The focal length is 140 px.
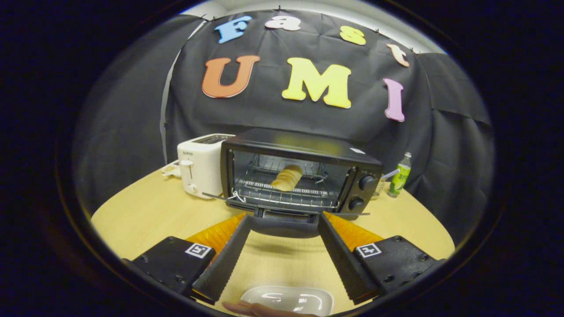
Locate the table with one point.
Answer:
[145,220]

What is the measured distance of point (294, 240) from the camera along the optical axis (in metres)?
0.248

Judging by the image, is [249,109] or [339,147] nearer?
[339,147]

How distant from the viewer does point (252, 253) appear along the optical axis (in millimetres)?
201

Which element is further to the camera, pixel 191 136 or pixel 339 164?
pixel 191 136

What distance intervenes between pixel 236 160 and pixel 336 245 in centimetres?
24.0

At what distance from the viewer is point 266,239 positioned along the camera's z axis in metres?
0.242

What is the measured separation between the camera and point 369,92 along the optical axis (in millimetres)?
590

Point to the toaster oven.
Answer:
(299, 173)

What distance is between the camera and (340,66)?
57.6 centimetres

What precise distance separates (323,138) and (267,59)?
588mm

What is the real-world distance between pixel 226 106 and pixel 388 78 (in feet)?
3.145

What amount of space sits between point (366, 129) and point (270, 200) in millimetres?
618

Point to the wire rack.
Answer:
(282, 194)

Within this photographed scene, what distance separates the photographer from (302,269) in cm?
17.9

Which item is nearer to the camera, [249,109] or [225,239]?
[225,239]

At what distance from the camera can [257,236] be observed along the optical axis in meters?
0.245

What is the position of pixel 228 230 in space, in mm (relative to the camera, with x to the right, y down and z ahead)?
(-49, 65, 104)

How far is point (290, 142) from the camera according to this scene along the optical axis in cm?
29.2

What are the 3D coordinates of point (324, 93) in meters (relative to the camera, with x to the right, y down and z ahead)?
(0.190, -0.388, 0.602)
